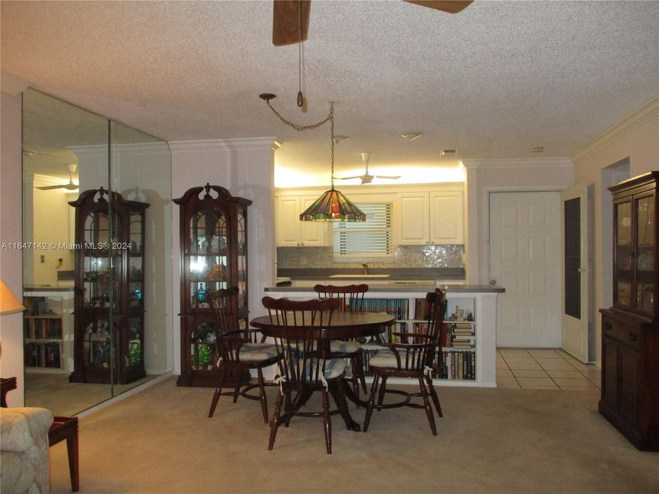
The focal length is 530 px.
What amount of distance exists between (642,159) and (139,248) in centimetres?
456

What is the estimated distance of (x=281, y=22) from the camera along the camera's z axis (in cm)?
199

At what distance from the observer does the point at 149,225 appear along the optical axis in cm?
523

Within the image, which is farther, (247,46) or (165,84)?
(165,84)

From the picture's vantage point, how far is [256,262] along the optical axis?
17.7 feet

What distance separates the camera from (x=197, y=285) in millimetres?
5125

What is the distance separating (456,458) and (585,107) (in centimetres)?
292

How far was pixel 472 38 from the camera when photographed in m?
2.89

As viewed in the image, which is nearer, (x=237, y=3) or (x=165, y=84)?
(x=237, y=3)

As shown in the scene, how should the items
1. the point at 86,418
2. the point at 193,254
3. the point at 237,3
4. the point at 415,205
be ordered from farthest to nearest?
the point at 415,205, the point at 193,254, the point at 86,418, the point at 237,3

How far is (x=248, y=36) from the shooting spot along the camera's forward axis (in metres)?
2.85

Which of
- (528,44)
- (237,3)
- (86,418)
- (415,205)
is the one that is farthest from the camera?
(415,205)

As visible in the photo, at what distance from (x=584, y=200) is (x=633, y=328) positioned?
2.67 metres

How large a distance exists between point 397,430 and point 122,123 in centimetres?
350

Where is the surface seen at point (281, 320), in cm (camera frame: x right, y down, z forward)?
(-37, 56, 403)

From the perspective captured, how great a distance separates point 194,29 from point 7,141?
157 cm

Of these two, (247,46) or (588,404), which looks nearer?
(247,46)

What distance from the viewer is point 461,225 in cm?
765

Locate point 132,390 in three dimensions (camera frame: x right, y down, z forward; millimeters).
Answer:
(-1802, 1318, 4820)

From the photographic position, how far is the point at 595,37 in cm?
286

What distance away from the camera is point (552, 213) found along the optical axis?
6766 millimetres

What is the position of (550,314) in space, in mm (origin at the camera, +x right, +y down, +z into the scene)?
(2839, 867, 6746)

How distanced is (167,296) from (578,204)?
15.4 feet
